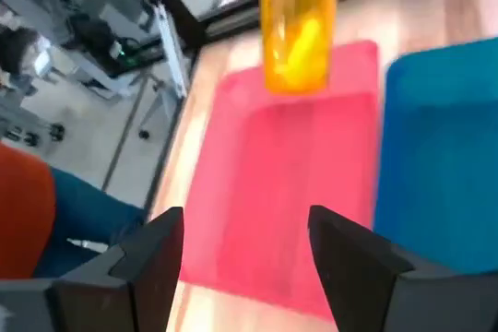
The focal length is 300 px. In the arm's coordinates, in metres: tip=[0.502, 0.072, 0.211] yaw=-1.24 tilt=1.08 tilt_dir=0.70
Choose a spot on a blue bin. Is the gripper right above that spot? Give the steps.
Blue bin: at (442, 204)
Going straight down, the gripper lands at: (362, 307)
Gap right in the picture ≈ 0.084 m
Gap up in the picture ≈ 0.074 m
Picture right, in the arm's axes = (cos(yaw), sin(yaw)) = (cos(-1.24), sin(-1.24)) = (0.325, -0.946)
Picture up, in the arm's axes = (-sin(yaw), cos(yaw)) = (0.946, 0.325)
Move = gap right × picture right + gap up × picture up = 0.084 × (0.325, -0.946) + 0.074 × (0.946, 0.325) = (0.097, -0.055) m
Goal = tip + move = (0.502, 0.072) + (0.097, -0.055) = (0.599, 0.017) m
Length of the move = √(0.097² + (-0.055)²) = 0.112 m
Lined up (within 0.02 m)? 0.112 ≥ 0.02, so no
